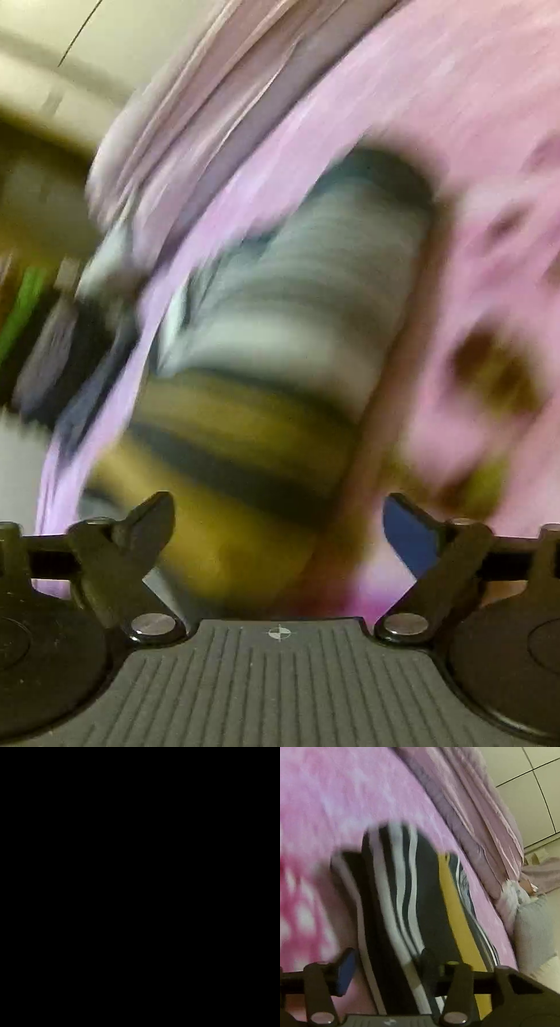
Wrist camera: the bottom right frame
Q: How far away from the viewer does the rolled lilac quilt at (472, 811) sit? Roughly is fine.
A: 793 mm.
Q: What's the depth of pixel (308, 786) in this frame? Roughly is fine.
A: 194 mm.
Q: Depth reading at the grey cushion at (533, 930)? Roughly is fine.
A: 1113 mm.
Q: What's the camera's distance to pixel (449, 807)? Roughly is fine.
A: 773 mm.
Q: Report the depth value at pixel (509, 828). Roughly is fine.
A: 817 mm.
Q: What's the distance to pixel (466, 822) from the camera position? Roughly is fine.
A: 805 mm.
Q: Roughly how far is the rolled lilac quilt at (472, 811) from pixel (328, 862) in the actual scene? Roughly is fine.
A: 717 mm.
